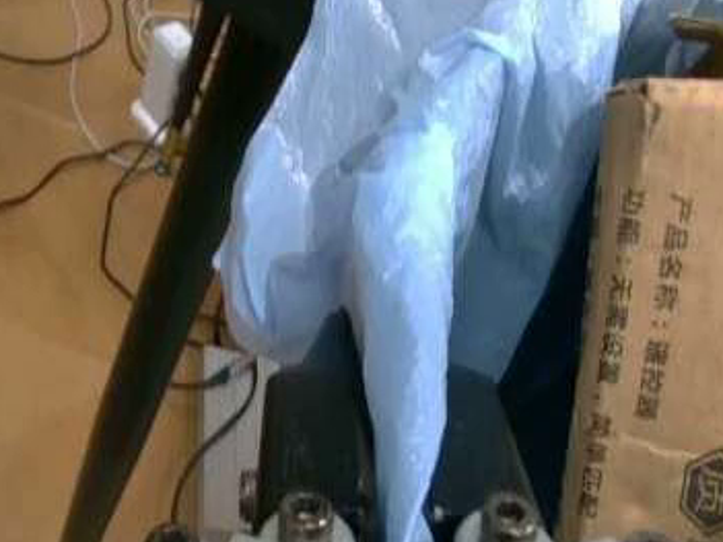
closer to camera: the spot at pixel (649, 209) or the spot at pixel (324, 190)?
the spot at pixel (649, 209)
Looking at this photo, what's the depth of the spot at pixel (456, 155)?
11.1 centimetres
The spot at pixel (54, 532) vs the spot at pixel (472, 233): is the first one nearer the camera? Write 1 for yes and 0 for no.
0
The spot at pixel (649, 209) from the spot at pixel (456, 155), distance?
4.0 centimetres
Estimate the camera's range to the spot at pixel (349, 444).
10.3 centimetres
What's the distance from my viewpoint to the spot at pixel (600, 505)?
13.0 centimetres
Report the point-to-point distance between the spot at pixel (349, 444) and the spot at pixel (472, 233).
5.0 centimetres
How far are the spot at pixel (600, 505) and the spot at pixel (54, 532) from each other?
86.4 centimetres
